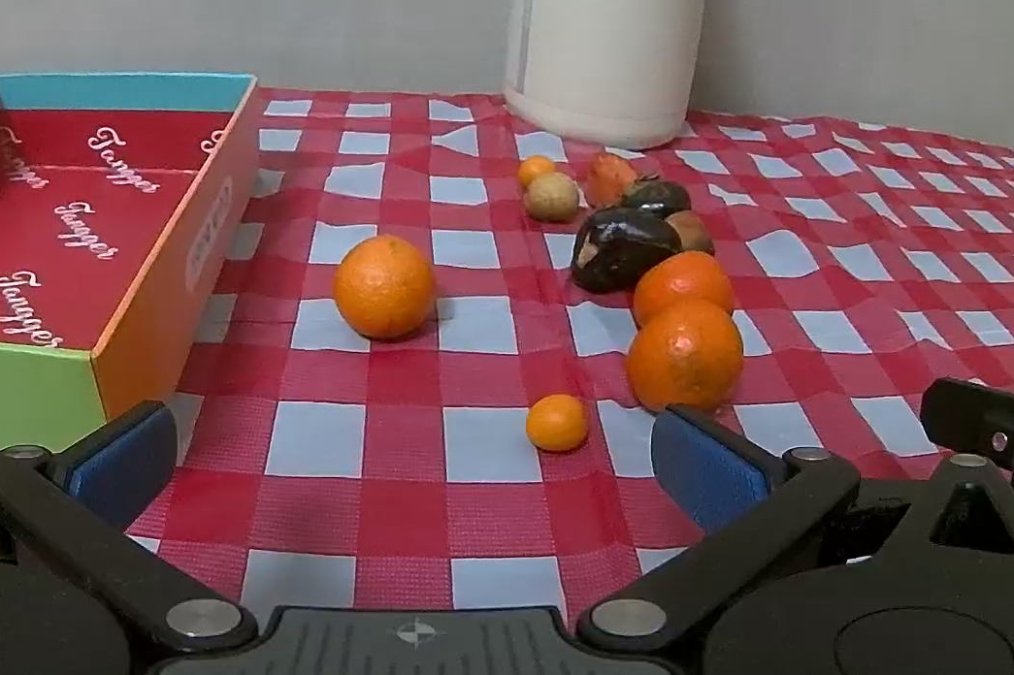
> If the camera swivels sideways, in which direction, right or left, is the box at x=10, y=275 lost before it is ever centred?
Right.
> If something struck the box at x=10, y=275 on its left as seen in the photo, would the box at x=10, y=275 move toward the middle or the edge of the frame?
The middle.
